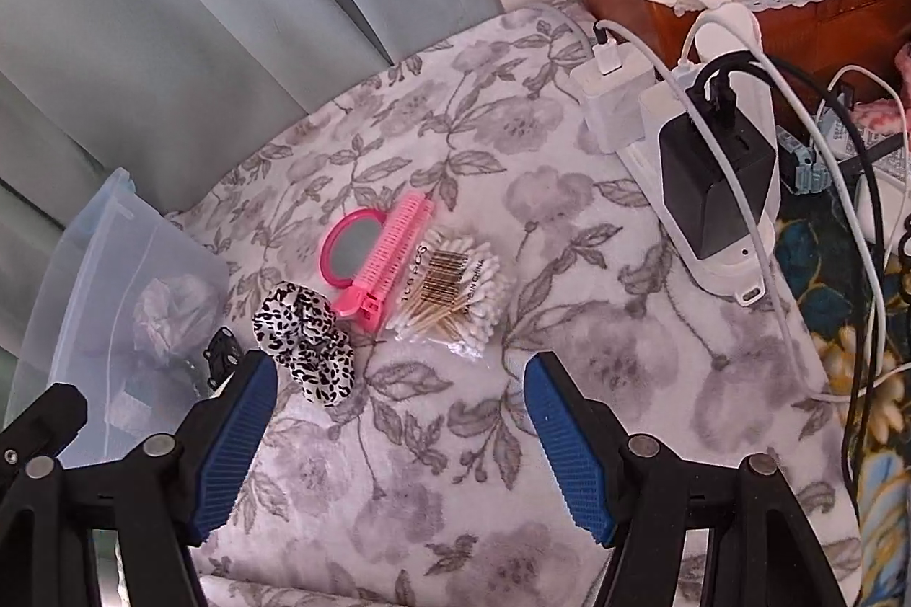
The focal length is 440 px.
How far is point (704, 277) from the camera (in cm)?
18.7
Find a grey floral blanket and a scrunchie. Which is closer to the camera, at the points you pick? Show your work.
Grey floral blanket: pixel (402, 525), depth ≈ 22.0 cm
Scrunchie: pixel (293, 324), depth ≈ 29.0 cm
Depths: 22.0 < 29.0
Closer to the camera: grey floral blanket
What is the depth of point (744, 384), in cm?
15.7
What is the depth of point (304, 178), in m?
0.461
